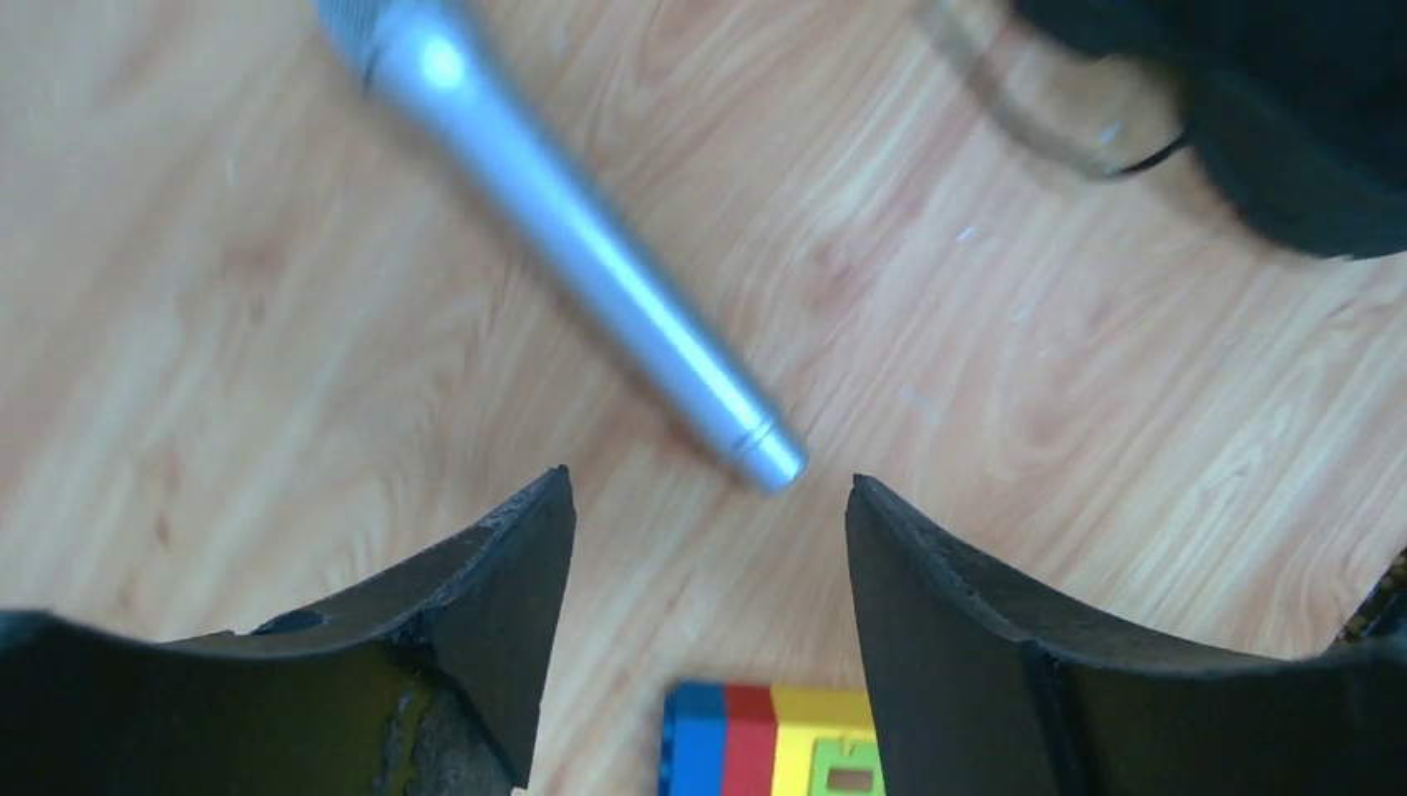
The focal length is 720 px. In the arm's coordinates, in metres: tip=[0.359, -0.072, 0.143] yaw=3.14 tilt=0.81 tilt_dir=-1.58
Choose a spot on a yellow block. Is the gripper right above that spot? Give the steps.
Yellow block: at (818, 713)
Where the gripper would land: (708, 426)
Gap right in the image ≈ 0.044 m
Gap up in the image ≈ -0.113 m
Image right, in the arm's axes = (cos(yaw), sin(yaw)) = (cos(3.14), sin(3.14)) = (-1.000, 0.002)
Image up, in the arm's axes = (-sin(yaw), cos(yaw)) = (-0.002, -1.000)
Move = gap right × image right + gap up × image up = 0.044 × (-1.000, 0.002) + (-0.113) × (-0.002, -1.000) = (-0.044, 0.113) m
Target = tip + move = (0.359, -0.072) + (-0.044, 0.113) = (0.315, 0.041) m
Length of the move = √((-0.044)² + 0.113²) = 0.121 m
Lined up (within 0.02 m)? 0.121 ≥ 0.02, so no
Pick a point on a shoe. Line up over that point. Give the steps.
Shoe: at (1291, 65)
Where the gripper would land: (708, 426)
Gap right in the image ≈ 0.182 m
Gap up in the image ≈ 0.120 m
Image right, in the arm's axes = (cos(yaw), sin(yaw)) = (cos(3.14), sin(3.14)) = (-1.000, 0.002)
Image up, in the arm's axes = (-sin(yaw), cos(yaw)) = (-0.002, -1.000)
Move = gap right × image right + gap up × image up = 0.182 × (-1.000, 0.002) + 0.120 × (-0.002, -1.000) = (-0.182, -0.120) m
Target = tip + move = (0.359, -0.072) + (-0.182, -0.120) = (0.177, -0.192) m
Length of the move = √((-0.182)² + (-0.120)²) = 0.218 m
Already lined up (within 0.02 m)? 0.218 ≥ 0.02, so no
